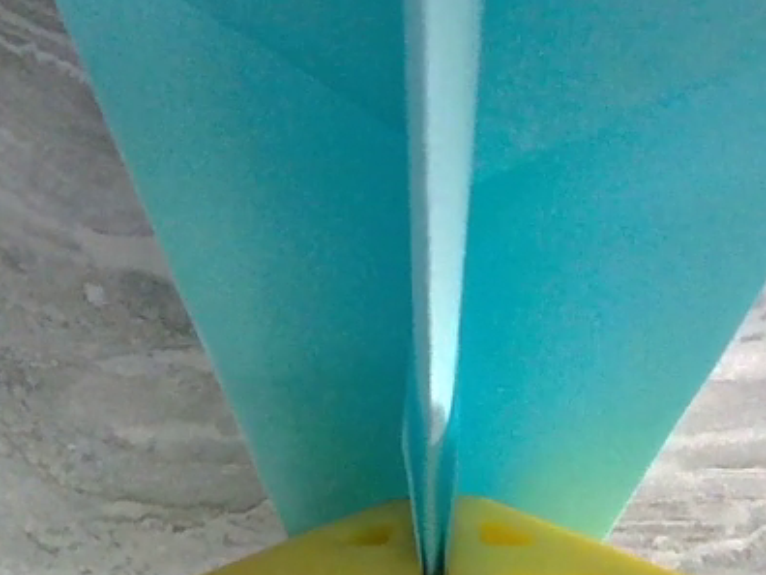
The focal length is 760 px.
What left/right and up/down correction puts the paper plane at (x=643, y=175) dead ahead of the jaws?
[1] right 2.6 centimeters; up 4.0 centimeters [2] left 2.6 centimeters; up 4.0 centimeters [3] left 2.6 centimeters; down 4.0 centimeters [4] right 2.6 centimeters; down 4.0 centimeters
Answer:
[1] right 2.6 centimeters; up 4.0 centimeters
Depth reading at the paper plane at (x=643, y=175)?
[1] 5.2 centimeters [2] 9.3 centimeters [3] 2.9 centimeters
Answer:
[2] 9.3 centimeters
